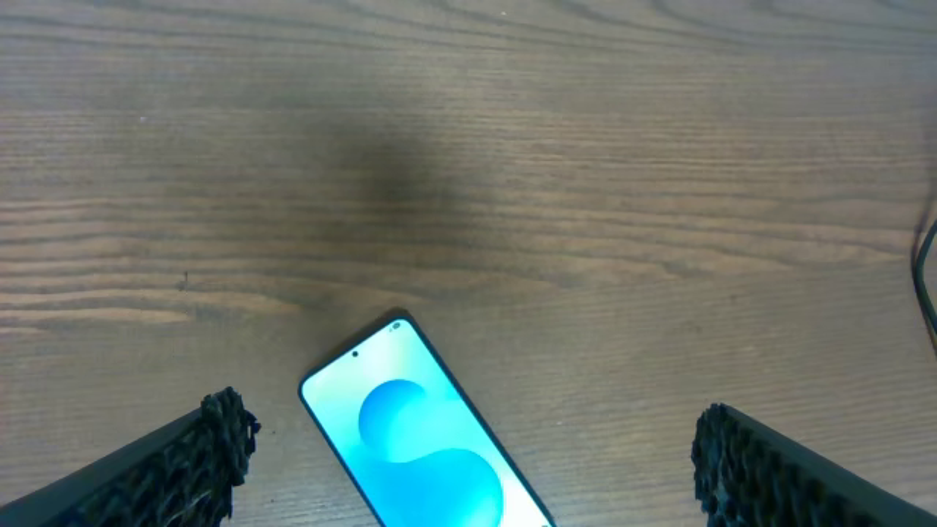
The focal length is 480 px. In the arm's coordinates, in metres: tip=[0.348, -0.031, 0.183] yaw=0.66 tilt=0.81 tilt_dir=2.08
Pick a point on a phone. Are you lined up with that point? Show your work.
Phone: at (434, 473)
Where the gripper would land if lowered vertically: (418, 432)
Gap right in the picture ≈ 0.009 m
Gap up in the picture ≈ -0.021 m
Picture right, in the arm's axes = (cos(yaw), sin(yaw)) = (cos(0.66), sin(0.66)) = (0.790, 0.613)
Picture up, in the arm's axes = (-sin(yaw), cos(yaw)) = (-0.613, 0.790)
Move = gap right × picture right + gap up × picture up = 0.009 × (0.790, 0.613) + (-0.021) × (-0.613, 0.790) = (0.020, -0.011) m
New position = tip + move = (0.348, -0.031) + (0.020, -0.011) = (0.368, -0.042) m
Distance to move = √(0.020² + (-0.011)²) = 0.023 m
Lined up (within 0.02 m)? 0.023 ≥ 0.02, so no
